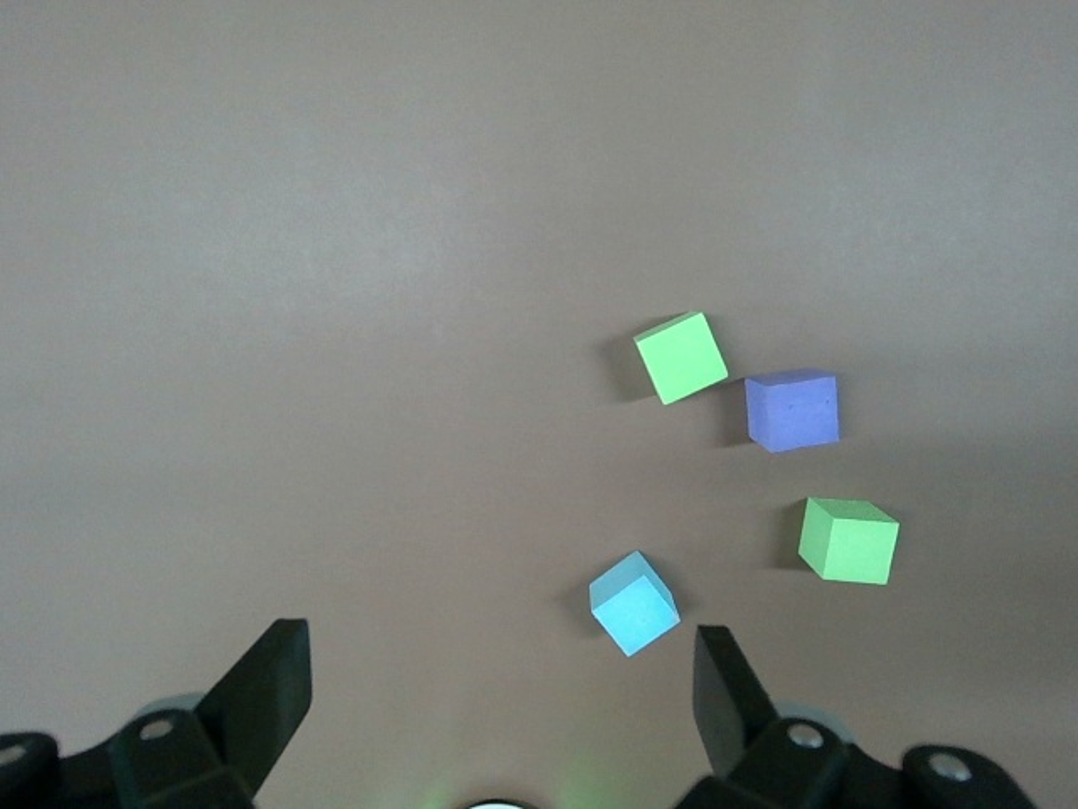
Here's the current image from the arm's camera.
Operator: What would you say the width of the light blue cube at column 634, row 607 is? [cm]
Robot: 6.7 centimeters
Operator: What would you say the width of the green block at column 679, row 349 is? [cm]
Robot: 6.0 centimeters
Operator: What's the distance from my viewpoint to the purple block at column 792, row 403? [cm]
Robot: 56.7 centimeters
